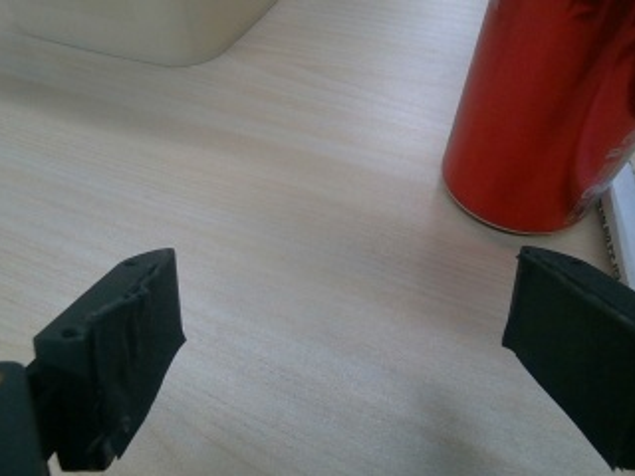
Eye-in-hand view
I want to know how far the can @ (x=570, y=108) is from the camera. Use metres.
approximately 0.121 metres
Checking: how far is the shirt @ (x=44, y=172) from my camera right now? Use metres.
I don't see any shirt in this image.
